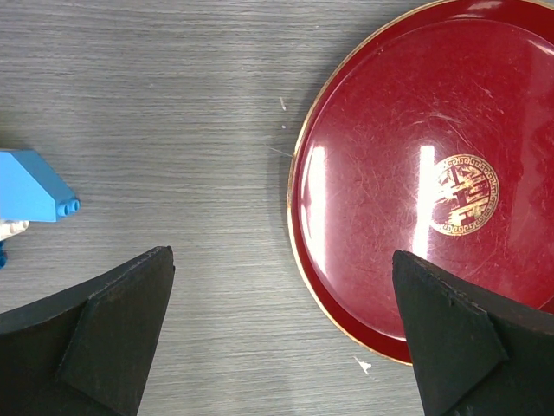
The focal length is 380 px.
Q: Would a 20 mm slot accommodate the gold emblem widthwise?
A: no
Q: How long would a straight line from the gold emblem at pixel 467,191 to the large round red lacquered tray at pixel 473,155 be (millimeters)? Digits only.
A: 30
